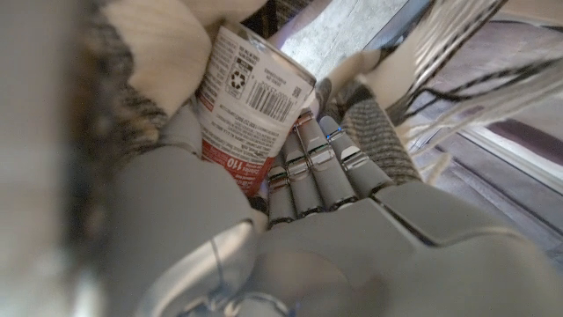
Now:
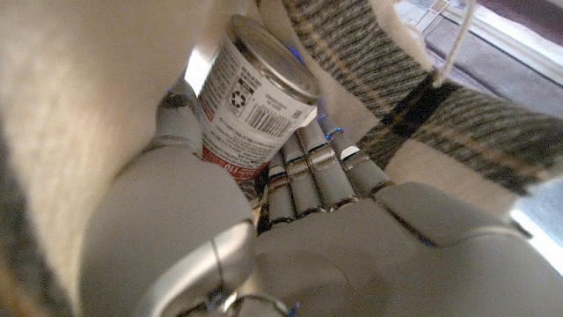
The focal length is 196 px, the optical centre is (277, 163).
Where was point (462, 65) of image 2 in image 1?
[471, 167]
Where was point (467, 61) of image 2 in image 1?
[475, 164]
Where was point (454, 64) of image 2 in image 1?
[464, 166]
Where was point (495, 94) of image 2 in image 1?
[506, 196]
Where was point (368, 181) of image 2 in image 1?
on the gripper
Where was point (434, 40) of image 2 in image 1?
[442, 144]
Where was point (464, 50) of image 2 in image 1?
[470, 154]
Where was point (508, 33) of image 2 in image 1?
[505, 147]
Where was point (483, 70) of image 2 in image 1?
[490, 174]
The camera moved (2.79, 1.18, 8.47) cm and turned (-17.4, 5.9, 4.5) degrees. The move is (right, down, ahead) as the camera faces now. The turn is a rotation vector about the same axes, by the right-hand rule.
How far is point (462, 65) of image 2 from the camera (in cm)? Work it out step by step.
In image 1: (471, 167)
Lens distortion: small, but non-square pixels can throw off triangulation
Estimated depth ≈ 38.3 cm
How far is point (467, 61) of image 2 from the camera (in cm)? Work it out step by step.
In image 1: (475, 164)
Lens distortion: small, but non-square pixels can throw off triangulation
Estimated depth ≈ 37.7 cm
